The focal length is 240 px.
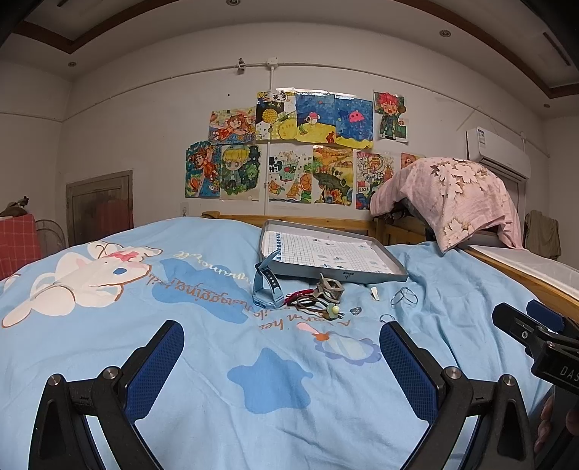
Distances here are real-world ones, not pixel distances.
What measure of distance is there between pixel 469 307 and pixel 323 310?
0.270 m

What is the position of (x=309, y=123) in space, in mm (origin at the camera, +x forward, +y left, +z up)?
(1339, -125, 691)

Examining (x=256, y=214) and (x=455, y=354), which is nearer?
(x=455, y=354)

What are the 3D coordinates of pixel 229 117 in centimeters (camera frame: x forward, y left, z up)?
(133.9, 37.4, 76.5)

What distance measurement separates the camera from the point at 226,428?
0.416ft

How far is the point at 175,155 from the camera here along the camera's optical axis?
1.380m

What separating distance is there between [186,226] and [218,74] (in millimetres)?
1314

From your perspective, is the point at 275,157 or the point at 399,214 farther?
the point at 275,157

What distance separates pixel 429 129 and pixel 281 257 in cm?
149.6

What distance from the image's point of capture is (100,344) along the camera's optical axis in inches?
6.31

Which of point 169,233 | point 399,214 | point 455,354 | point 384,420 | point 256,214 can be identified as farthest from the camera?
point 256,214

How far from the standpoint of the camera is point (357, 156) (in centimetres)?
136.7

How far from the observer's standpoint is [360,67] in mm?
1258

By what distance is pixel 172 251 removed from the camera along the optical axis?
1.446 ft

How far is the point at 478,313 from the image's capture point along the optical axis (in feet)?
0.950

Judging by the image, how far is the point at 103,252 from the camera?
0.382 m

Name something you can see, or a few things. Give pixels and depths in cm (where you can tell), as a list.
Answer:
- blue watch [266, 286]
- small charm [356, 310]
- white clip [374, 292]: 43.3 cm
- green bead [329, 312]: 33.3 cm

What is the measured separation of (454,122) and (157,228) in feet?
6.391
